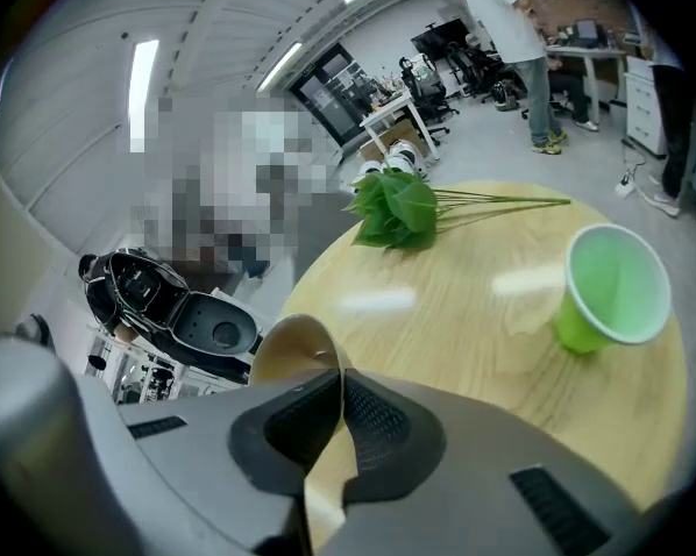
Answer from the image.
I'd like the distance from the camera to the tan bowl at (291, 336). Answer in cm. 12.6 centimetres
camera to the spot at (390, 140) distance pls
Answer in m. 1.715 metres
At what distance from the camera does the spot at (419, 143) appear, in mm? 1704 millimetres
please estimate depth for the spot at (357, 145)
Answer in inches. 173.4 inches
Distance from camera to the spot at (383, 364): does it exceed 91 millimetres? yes
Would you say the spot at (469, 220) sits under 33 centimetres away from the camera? yes
